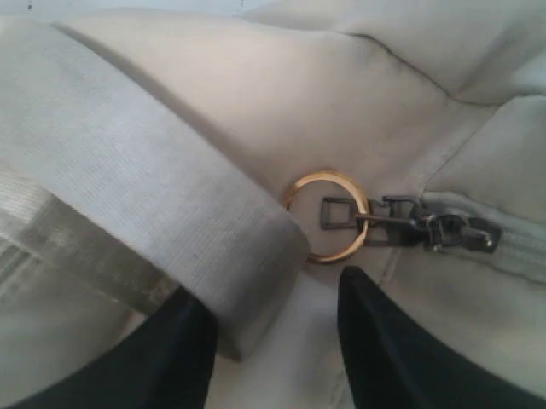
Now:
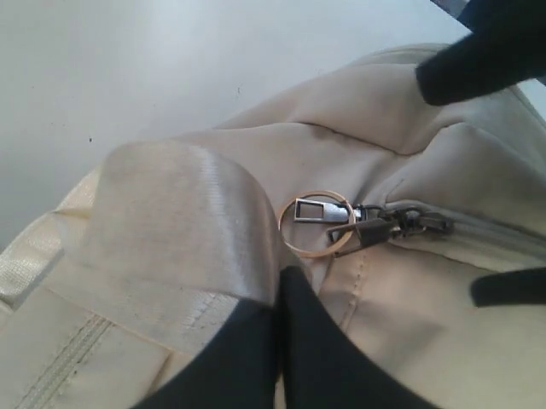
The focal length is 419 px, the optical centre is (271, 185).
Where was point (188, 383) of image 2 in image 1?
on the gripper
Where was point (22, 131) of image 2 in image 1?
out of view
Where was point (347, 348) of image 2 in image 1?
on the gripper
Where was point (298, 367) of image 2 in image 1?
on the gripper
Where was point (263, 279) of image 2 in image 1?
on the gripper
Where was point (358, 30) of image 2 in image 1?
out of view
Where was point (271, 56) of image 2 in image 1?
out of view
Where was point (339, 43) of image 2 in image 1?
out of view
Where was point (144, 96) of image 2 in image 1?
out of view
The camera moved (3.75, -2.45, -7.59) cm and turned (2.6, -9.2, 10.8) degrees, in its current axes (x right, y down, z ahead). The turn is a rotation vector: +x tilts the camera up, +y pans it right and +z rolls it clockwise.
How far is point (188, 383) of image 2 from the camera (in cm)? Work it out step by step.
In image 1: it moves with the camera, so can't triangulate
Estimated depth ≈ 6.5 cm
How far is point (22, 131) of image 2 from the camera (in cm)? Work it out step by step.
In image 1: out of view, so can't triangulate
Estimated depth ≈ 33.0 cm
